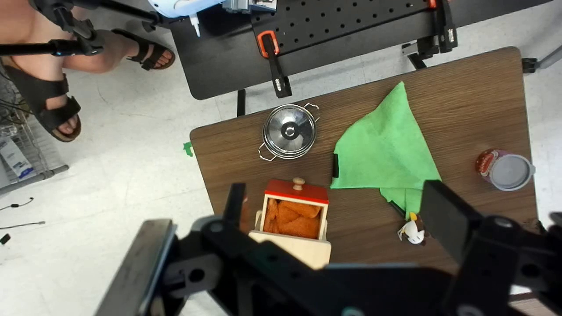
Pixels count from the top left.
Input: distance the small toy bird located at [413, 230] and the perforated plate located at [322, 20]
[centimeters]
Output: About 41.4 cm
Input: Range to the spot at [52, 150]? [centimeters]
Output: About 156.4 cm
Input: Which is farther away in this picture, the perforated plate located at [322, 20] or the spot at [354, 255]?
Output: The spot at [354, 255]
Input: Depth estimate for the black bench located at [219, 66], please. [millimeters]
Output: About 603 mm
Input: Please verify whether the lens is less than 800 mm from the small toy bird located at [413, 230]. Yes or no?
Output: Yes
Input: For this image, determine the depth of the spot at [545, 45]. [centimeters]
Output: About 120.6 cm
